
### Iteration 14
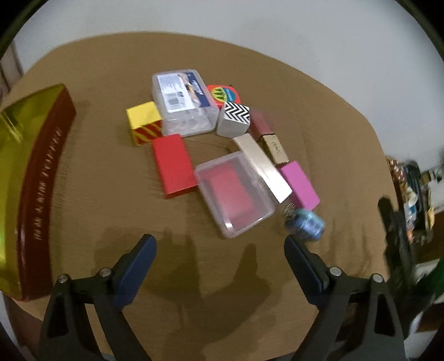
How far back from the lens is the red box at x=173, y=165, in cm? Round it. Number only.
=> 15
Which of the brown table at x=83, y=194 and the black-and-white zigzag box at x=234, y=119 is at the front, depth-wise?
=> brown table

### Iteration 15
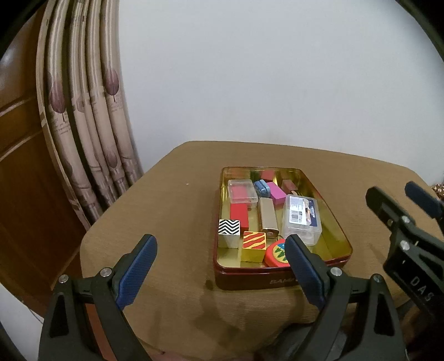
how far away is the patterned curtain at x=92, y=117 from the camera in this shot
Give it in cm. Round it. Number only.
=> 52
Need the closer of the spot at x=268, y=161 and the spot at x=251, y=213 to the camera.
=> spot at x=251, y=213
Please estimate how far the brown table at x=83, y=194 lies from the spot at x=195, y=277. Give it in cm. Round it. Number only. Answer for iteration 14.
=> 12
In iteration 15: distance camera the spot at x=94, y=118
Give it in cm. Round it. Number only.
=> 55
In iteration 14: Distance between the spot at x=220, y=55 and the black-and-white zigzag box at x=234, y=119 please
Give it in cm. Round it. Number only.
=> 22
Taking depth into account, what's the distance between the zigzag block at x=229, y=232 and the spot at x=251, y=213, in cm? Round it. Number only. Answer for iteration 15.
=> 10
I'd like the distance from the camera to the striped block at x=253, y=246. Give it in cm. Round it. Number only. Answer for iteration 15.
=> 21
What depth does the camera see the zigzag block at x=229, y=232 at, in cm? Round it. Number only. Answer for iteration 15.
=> 23
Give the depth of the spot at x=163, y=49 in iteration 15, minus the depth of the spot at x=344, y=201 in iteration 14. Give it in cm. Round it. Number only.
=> 29
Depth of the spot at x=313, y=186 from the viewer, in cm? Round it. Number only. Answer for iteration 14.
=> 19
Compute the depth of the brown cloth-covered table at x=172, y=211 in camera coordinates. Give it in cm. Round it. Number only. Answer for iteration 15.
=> 33
